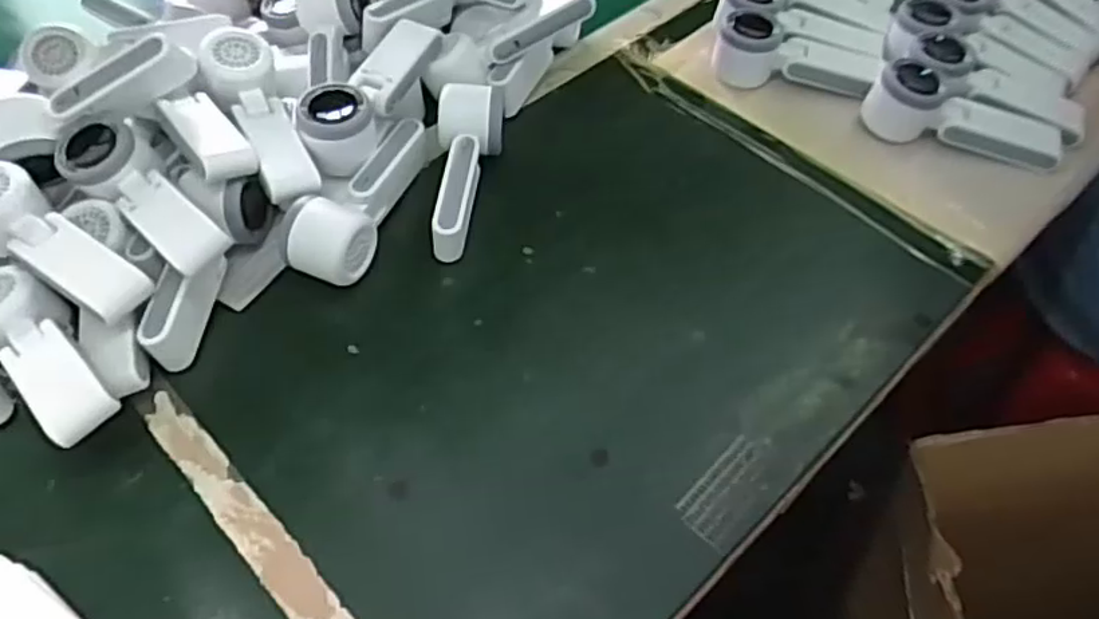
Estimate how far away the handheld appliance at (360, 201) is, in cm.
61.6
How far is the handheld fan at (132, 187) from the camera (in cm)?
55.8
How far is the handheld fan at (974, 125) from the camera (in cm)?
68.0
